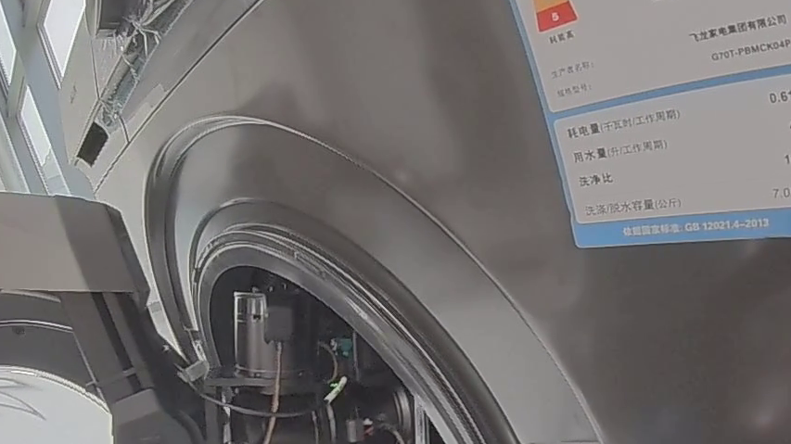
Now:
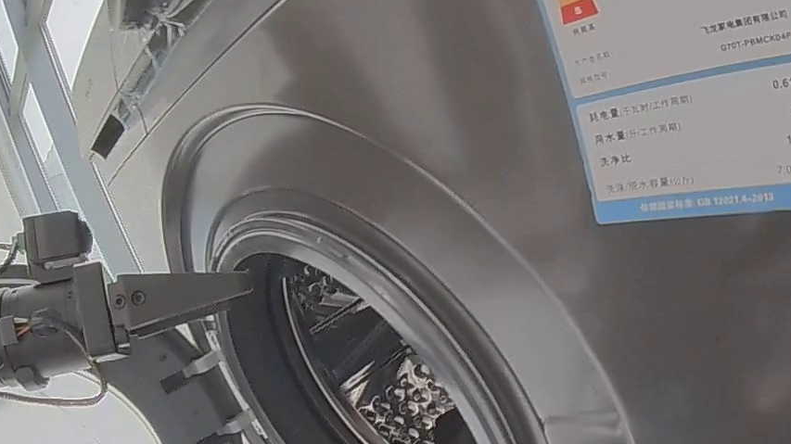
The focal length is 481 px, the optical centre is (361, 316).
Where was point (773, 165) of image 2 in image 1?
[769, 188]
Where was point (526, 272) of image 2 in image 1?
[504, 295]
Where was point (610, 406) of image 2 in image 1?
[591, 435]
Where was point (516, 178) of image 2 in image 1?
[492, 196]
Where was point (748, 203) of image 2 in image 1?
[741, 227]
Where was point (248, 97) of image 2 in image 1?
[222, 107]
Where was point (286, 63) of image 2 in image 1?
[257, 73]
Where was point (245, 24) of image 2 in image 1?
[219, 30]
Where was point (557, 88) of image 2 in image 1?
[534, 101]
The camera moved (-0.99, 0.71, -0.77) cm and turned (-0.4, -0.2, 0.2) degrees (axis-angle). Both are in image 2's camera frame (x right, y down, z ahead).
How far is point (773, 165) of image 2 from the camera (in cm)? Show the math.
Match in image 1: (769, 188)
Lens distortion: too large to triangulate
Depth ≈ 9.2 cm
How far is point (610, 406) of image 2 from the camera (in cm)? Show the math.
Match in image 1: (591, 435)
Lens distortion: too large to triangulate
Depth ≈ 16.7 cm
